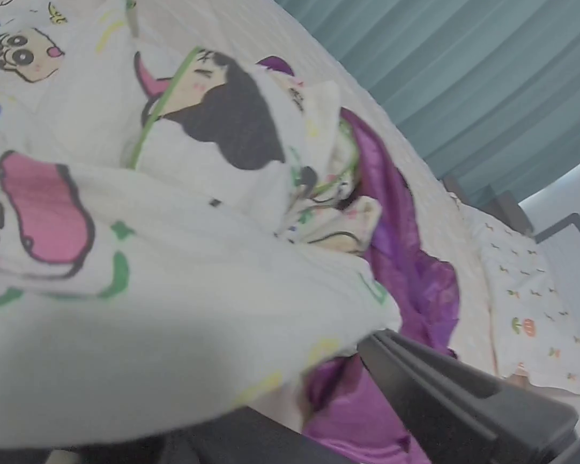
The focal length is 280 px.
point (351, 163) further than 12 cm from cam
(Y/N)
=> Y
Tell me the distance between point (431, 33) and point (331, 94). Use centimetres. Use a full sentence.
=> Point (431, 33) and point (331, 94) sit about 132.9 cm from each other.
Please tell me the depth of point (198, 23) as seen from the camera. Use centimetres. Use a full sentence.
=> The distance from the camera to point (198, 23) is 28.3 cm.
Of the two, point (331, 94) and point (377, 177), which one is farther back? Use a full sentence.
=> From the camera's viewpoint, the farther of point (331, 94) and point (377, 177) is point (377, 177).
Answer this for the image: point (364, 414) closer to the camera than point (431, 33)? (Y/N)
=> Y
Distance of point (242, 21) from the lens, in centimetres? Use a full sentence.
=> The camera sees point (242, 21) at a depth of 40.7 cm.
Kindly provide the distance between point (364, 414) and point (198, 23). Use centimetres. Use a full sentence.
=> The segment joining point (364, 414) and point (198, 23) has a length of 42.5 cm.
